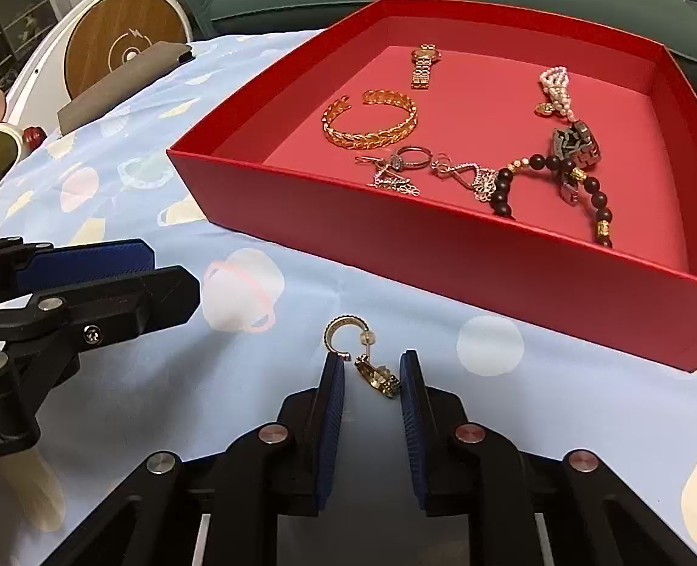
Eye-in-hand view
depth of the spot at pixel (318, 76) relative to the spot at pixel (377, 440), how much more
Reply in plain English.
by 10.7 centimeters

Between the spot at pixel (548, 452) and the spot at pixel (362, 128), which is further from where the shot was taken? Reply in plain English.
The farther one is the spot at pixel (362, 128).

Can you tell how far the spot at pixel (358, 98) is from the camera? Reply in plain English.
It's 23.6 centimeters away.

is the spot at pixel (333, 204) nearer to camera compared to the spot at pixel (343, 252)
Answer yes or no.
Yes

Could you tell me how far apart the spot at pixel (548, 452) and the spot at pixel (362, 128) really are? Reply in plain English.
19.5 centimeters

